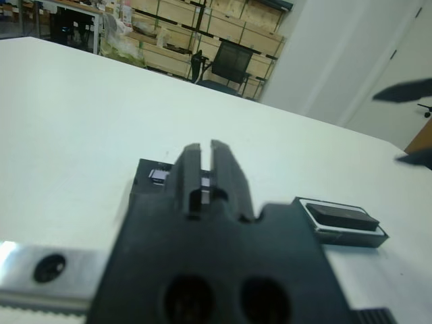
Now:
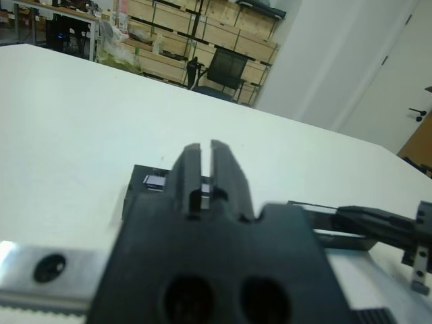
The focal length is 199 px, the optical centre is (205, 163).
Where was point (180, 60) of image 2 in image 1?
[184, 53]
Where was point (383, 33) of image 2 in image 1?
[392, 26]
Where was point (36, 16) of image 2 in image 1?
[40, 9]
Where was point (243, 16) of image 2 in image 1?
[249, 8]
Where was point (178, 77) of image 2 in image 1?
[182, 71]
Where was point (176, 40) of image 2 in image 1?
[180, 33]
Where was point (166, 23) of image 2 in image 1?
[170, 16]
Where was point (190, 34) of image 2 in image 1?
[194, 26]
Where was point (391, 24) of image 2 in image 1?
[400, 17]
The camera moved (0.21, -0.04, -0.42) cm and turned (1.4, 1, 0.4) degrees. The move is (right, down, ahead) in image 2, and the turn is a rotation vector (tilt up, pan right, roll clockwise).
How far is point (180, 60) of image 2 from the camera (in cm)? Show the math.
Match in image 1: (184, 53)
Lens distortion: small
With the camera's turn undone = (184, 53) rotated by (-1.4, -1, -0.4) degrees = (180, 59)
Disparity in y = 59 - 60 = -1 px, too small to triangulate
Depth: about 283.4 cm
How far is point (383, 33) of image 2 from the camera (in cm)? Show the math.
Match in image 1: (392, 26)
Lens distortion: too large to triangulate
Depth: about 225.5 cm
